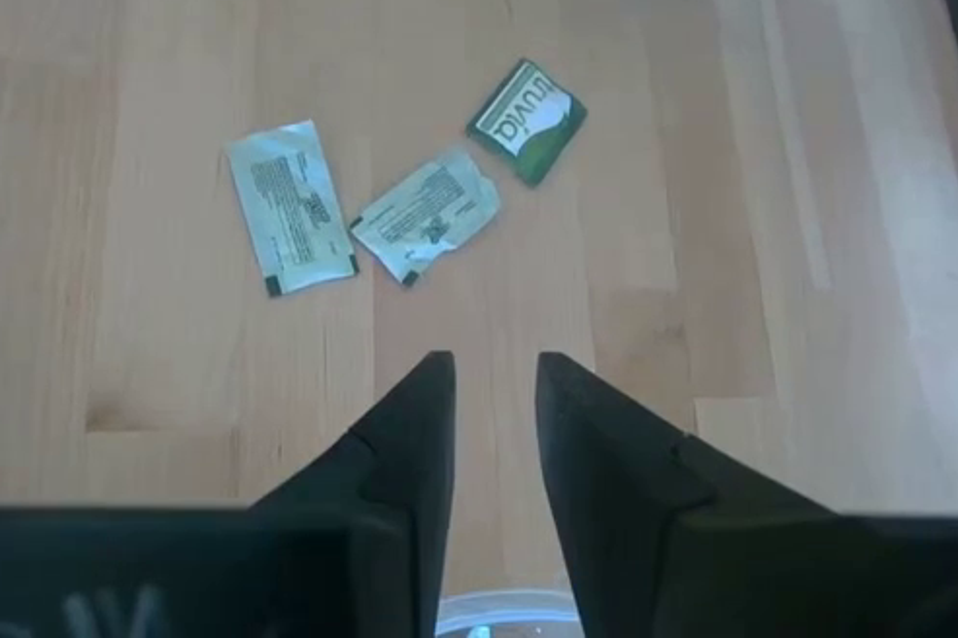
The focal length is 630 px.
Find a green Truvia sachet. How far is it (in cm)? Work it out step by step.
Position in the image: (531, 119)
Edges: (495, 94), (562, 150)
Apparent size = sqrt((562 - 495)^2 + (150 - 94)^2) = 87 px
Physical size: about 3.9 cm
Distance from the camera = focal length * physical size / apparent size = 630 * 3.9 / 87 = 28.2 cm
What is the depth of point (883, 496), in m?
0.29
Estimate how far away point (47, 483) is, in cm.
19.1
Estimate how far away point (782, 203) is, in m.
0.32
